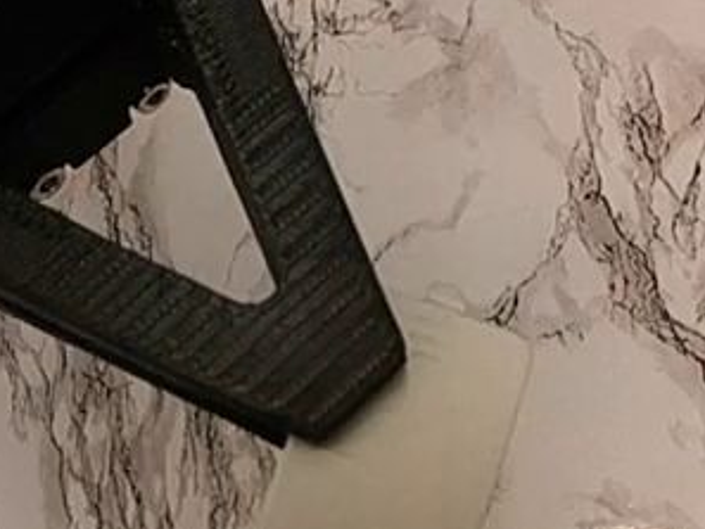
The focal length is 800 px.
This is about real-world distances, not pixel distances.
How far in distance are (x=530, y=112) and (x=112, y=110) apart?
0.662 ft

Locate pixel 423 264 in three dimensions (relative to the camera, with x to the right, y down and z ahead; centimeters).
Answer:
(2.5, 0.0, 28.7)

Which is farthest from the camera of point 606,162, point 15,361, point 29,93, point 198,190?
point 15,361

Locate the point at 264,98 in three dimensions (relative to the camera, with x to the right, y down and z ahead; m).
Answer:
(-0.009, -0.018, 0.086)

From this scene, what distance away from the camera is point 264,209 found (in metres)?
0.085

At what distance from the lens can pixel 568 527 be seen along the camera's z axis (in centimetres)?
22.9

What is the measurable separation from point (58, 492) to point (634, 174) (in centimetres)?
28.7

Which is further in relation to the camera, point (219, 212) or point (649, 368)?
point (219, 212)

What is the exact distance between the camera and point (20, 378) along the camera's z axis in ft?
1.285

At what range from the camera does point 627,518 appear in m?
0.221

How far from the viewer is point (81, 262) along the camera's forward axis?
0.081m

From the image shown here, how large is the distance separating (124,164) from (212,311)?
33.8 cm

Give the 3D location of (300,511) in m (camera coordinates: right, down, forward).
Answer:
(-0.006, 0.026, 0.082)

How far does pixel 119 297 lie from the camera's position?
8.1 centimetres

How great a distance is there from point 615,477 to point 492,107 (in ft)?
0.467

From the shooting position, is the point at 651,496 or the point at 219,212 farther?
the point at 219,212

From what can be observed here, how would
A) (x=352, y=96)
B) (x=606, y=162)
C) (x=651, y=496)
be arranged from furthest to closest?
(x=352, y=96) → (x=606, y=162) → (x=651, y=496)

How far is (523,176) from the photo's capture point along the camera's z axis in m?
0.279

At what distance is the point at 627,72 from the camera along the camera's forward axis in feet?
0.889

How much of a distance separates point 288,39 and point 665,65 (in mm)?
175

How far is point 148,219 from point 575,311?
0.212 m

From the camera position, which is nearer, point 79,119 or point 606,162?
point 79,119

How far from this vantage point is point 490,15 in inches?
12.22
